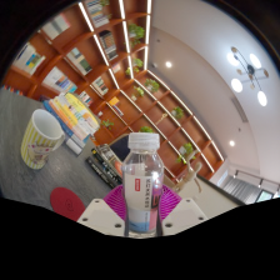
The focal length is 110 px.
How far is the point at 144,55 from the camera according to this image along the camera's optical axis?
6.182ft

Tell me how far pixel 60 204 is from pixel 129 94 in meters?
2.75

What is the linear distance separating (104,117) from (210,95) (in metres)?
2.42

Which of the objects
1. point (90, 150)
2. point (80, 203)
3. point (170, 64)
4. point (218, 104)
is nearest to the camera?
point (80, 203)

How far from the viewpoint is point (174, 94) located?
2390 mm

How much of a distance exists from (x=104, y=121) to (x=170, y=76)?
191.6 centimetres

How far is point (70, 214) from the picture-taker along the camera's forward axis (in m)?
0.13

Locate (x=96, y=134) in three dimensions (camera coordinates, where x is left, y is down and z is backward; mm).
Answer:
(1058, -122, -2492)

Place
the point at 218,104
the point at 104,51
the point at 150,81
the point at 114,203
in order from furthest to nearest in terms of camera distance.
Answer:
the point at 150,81, the point at 218,104, the point at 104,51, the point at 114,203

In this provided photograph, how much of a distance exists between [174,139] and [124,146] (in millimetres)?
1743

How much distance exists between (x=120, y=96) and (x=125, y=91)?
0.623 ft

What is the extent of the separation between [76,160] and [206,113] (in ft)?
8.43

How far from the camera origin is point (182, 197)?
102.6 centimetres

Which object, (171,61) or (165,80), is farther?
(165,80)

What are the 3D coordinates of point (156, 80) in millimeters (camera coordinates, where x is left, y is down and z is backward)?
(-415, -1509, -2496)

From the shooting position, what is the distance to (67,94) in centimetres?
32.8

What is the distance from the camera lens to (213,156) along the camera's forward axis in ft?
8.07

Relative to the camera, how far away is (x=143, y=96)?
99.39 inches

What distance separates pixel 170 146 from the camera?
2.49 metres

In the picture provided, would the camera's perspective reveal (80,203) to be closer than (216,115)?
Yes

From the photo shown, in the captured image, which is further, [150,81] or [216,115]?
[150,81]

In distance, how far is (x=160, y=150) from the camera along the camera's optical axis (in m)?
2.49

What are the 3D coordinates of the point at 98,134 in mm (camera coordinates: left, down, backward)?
(1024, -121, -2493)
